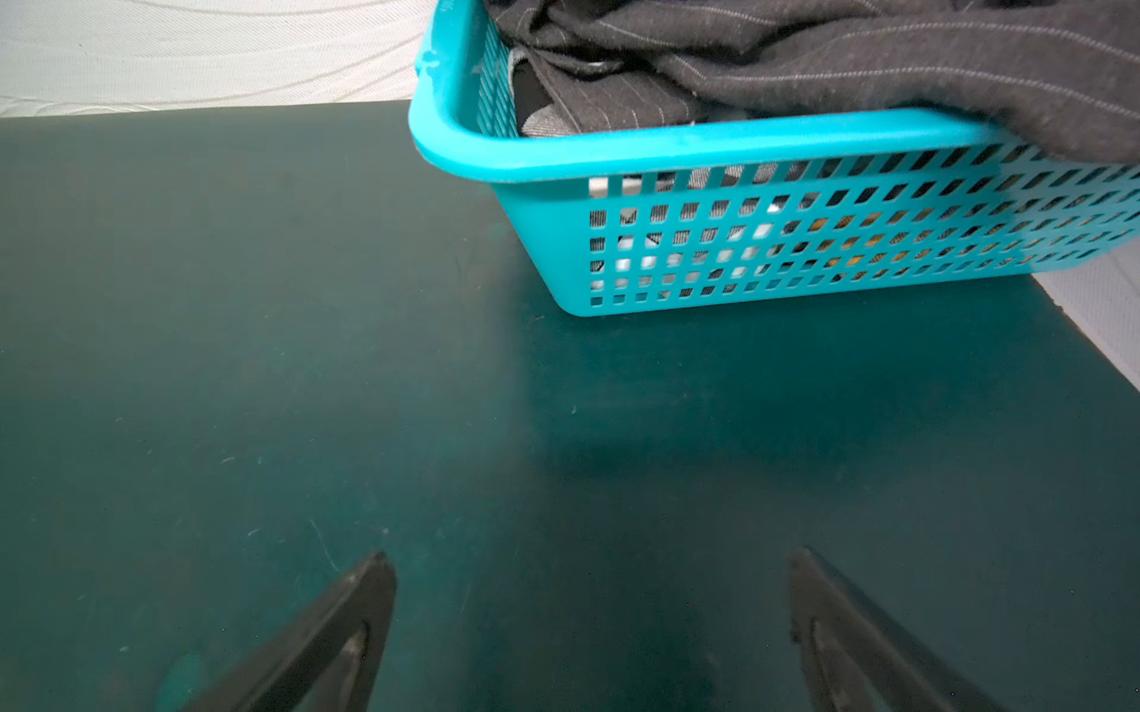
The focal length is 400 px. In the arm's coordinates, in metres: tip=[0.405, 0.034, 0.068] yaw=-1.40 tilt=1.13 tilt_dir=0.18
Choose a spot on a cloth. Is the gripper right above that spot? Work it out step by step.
Cloth: pixel (1035, 65)
Spot straight below the gripper: (574, 611)
Gap right in the image ≈ 0.119 m
Gap up in the image ≈ 0.093 m
Image right, in the arm's axes = (cos(yaw), sin(yaw)) = (cos(-1.40), sin(-1.40)) = (0.170, -0.985)
Image up, in the arm's axes = (-sin(yaw), cos(yaw)) = (0.985, 0.170)
Move = gap right × image right + gap up × image up = 0.119 × (0.170, -0.985) + 0.093 × (0.985, 0.170) = (0.112, -0.101) m
Goal = tip + move = (0.405, 0.034) + (0.112, -0.101) = (0.517, -0.067) m
Length of the move = √(0.112² + (-0.101)²) = 0.151 m
Lined up (within 0.02 m)? 0.151 ≥ 0.02, so no
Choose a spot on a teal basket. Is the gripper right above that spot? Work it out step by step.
Teal basket: pixel (706, 213)
Spot straight below the gripper: (574, 611)
Gap right in the image ≈ 0.054 m
Gap up in the image ≈ 0.113 m
Image right, in the arm's axes = (cos(yaw), sin(yaw)) = (cos(-1.40), sin(-1.40)) = (0.170, -0.985)
Image up, in the arm's axes = (-sin(yaw), cos(yaw)) = (0.985, 0.170)
Move = gap right × image right + gap up × image up = 0.054 × (0.170, -0.985) + 0.113 × (0.985, 0.170) = (0.120, -0.034) m
Goal = tip + move = (0.405, 0.034) + (0.120, -0.034) = (0.525, 0.000) m
Length of the move = √(0.120² + (-0.034)²) = 0.125 m
Lined up (within 0.02 m)? 0.125 ≥ 0.02, so no
